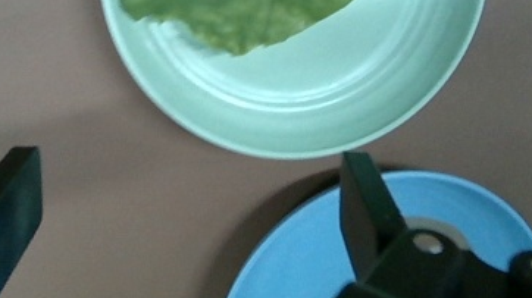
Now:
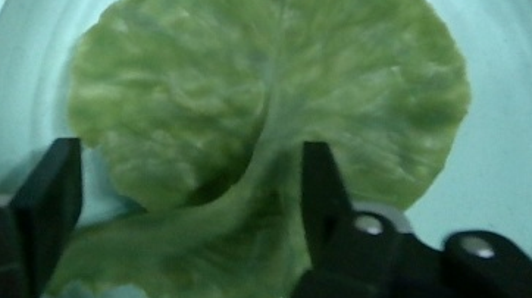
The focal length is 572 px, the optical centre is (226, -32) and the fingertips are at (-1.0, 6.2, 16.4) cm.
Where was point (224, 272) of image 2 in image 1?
[233, 20]
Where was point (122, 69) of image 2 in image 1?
out of view
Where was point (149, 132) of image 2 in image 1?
out of view
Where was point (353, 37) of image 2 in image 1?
out of view
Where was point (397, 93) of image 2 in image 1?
out of view
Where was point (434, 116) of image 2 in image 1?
out of view
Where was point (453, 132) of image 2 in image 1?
out of view
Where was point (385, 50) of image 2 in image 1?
out of view
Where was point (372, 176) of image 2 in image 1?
out of view
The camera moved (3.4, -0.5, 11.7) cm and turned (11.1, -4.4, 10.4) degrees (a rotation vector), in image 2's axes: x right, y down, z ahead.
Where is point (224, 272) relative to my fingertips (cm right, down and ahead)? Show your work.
Match in image 1: (233, 20)
Lens distortion: small
With the camera's turn undone = (233, 20) rotated by (-11.1, 4.4, -10.4) degrees = (298, 129)
Disparity in y = 129 − 272 = -143 px
Pixels from centre = 129 − (-32) = 161 px
Depth = (focal length × move down − pixels from centre × move ahead) / disparity = (572 × (-0.5) − 161 × 11.7) / (-143) = (-286 − 1883.7) / (-143) = -2169.7 / (-143) = 15.2 cm
Right of the camera = (x − centre x) × depth / focal length = (224 − 226) × 15.2 / 572 = -0.1 cm
Down from the camera = (y − centre y) × depth / focal length = (272 − (-32)) × 15.2 / 572 = 8.1 cm
From the fingertips = (right, down, depth) − fingertips = (-0.1, 8.1, 15.2) − (-1.0, 6.2, 16.4) = (0.9, 1.9, -1.2) cm
Is that point where the fingertips would close? no
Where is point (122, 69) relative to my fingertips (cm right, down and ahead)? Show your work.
Match in image 1: out of view, so can't triangulate
Depth by eye ≈ 16.5 cm
Right of the camera = (x − centre x) × depth / focal length = (122 − 226) × 16.5 / 572 = -3.0 cm
Down from the camera = (y − centre y) × depth / focal length = (69 − (-32)) × 16.5 / 572 = 2.9 cm
From the fingertips = (right, down, depth) − fingertips = (-3.0, 2.9, 16.5) − (-1.0, 6.2, 16.4) = (-2.0, -3.3, 0.1) cm
Is that point where the fingertips would close? no
